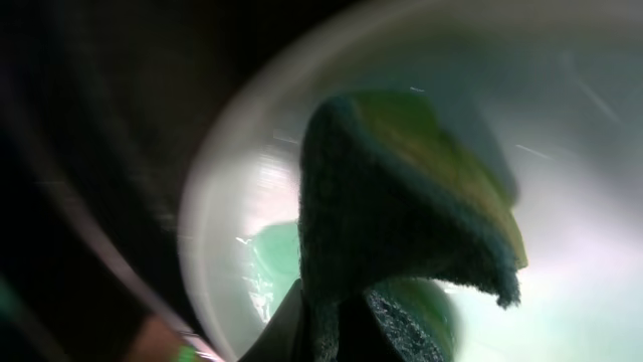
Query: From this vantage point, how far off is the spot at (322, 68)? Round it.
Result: Approximately 8 cm
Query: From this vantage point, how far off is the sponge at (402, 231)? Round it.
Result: Approximately 8 cm
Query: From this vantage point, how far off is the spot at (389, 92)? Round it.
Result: Approximately 8 cm
